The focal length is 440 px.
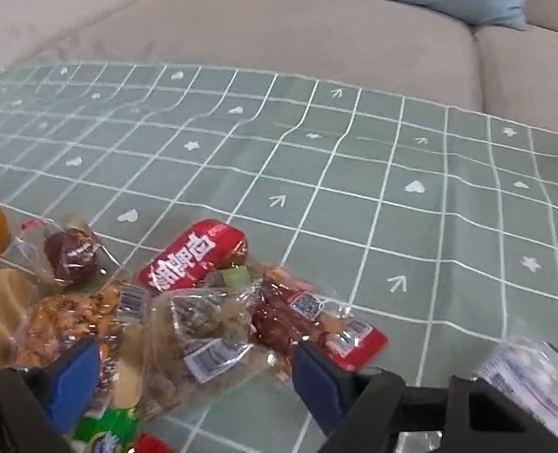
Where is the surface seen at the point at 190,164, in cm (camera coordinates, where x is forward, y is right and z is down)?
(35.8, -7.2, -5.1)

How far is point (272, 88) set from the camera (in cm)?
46.7

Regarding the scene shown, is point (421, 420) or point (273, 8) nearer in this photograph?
point (421, 420)

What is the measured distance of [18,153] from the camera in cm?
38.6

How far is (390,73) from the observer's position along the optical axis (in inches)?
19.57

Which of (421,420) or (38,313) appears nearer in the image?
(421,420)

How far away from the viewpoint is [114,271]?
0.268 meters

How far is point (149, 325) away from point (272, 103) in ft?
0.996

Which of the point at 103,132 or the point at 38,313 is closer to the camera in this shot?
the point at 38,313

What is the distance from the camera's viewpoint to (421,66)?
51.3cm

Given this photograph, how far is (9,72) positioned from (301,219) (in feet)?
1.875

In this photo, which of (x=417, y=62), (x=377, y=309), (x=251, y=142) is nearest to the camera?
(x=377, y=309)

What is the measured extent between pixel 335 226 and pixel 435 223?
0.073 meters

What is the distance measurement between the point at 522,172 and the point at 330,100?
0.205 meters

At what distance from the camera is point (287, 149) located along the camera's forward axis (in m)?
0.373

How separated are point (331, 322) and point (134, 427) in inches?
4.51

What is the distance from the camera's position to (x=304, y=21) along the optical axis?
0.617 m

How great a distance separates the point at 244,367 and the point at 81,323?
0.285ft

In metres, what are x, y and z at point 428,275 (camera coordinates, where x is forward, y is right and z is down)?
(0.265, 0.093, 0.029)

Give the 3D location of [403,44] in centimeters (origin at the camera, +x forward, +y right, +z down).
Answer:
(55.9, 17.7, -24.4)

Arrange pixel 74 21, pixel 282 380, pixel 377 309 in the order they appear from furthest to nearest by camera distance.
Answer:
pixel 74 21
pixel 377 309
pixel 282 380

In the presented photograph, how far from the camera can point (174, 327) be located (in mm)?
187

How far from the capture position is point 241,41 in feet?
1.853
